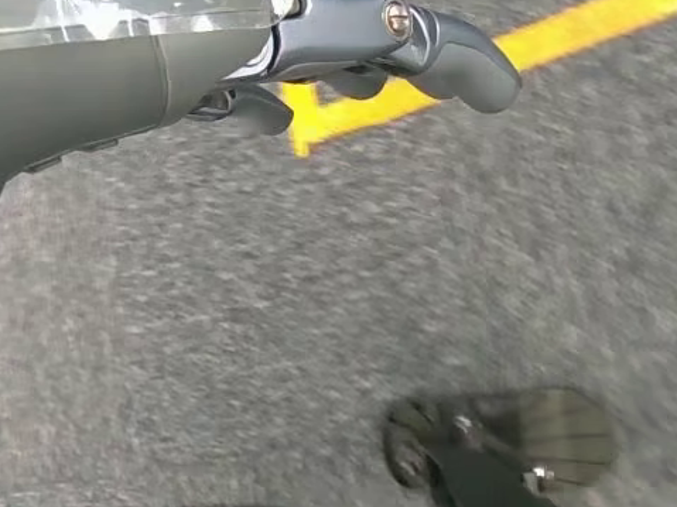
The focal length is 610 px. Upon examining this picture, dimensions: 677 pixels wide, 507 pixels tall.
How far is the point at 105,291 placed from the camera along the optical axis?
49.2 cm

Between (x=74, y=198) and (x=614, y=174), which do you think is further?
(x=74, y=198)

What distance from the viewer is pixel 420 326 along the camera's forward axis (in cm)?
39.6

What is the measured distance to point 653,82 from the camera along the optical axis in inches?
13.56

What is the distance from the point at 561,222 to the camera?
1.192 feet

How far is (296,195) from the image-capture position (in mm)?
430

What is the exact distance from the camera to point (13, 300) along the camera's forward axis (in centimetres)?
52.8

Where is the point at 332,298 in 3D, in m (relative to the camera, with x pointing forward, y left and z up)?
(0.419, 0.003, -0.031)

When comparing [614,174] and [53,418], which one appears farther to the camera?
[53,418]

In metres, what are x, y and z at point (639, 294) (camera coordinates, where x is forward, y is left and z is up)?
(0.347, -0.176, -0.024)

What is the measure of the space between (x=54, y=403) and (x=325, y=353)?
0.816 ft

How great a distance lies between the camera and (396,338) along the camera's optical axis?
0.402m

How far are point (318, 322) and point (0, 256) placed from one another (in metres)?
0.301

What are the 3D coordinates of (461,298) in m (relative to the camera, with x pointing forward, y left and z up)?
(0.386, -0.079, -0.029)

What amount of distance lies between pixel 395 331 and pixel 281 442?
11.6 cm

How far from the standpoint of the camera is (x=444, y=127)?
0.391 metres

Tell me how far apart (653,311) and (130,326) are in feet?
1.219

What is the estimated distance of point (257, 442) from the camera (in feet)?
1.441

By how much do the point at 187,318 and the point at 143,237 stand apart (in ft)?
0.240

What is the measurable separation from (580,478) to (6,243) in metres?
0.483

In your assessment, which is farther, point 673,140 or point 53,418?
point 53,418
